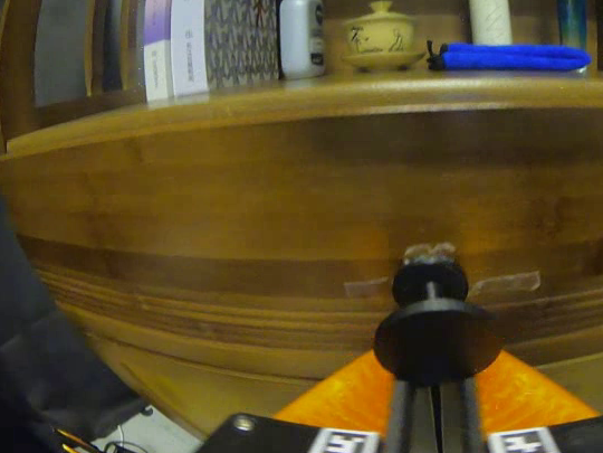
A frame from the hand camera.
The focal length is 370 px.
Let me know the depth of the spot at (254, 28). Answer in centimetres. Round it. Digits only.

33

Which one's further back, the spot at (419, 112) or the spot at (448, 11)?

spot at (448, 11)

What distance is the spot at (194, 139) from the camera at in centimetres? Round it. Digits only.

12

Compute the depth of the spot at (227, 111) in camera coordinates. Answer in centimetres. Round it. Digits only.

12

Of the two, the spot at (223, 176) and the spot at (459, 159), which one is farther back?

spot at (223, 176)

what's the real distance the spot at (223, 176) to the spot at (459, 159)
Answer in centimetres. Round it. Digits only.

8

